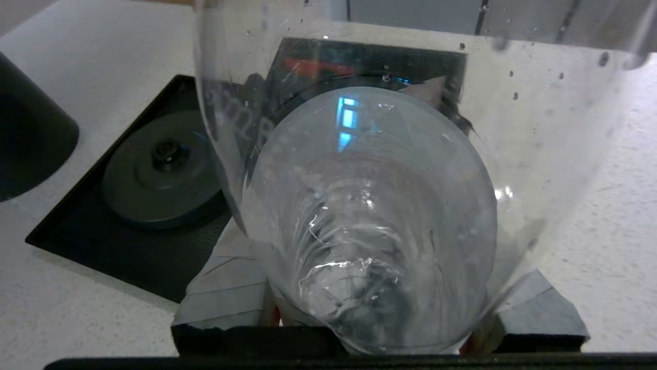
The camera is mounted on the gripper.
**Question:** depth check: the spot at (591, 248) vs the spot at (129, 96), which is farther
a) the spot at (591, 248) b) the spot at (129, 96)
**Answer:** b

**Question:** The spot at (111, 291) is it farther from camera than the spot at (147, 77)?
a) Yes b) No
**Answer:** b

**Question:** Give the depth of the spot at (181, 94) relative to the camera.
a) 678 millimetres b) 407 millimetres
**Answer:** b

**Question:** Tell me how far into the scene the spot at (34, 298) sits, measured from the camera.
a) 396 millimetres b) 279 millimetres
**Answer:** b

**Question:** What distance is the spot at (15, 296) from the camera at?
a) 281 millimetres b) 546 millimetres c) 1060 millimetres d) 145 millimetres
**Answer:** a

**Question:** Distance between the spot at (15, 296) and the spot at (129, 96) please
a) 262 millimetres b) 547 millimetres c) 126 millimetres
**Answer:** a

